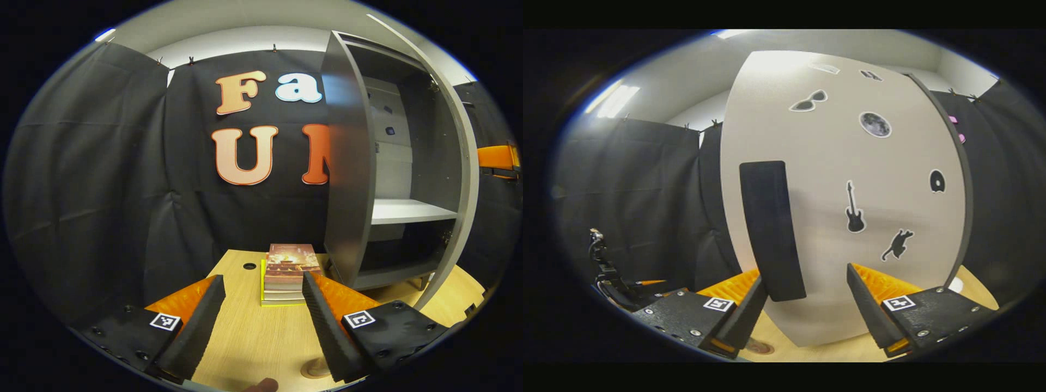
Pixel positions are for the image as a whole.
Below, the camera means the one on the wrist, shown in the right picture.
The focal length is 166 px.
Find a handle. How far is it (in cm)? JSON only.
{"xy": [771, 229], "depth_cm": 11.5}
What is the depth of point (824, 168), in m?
0.144
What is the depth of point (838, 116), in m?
0.139
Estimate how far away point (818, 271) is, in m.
0.155
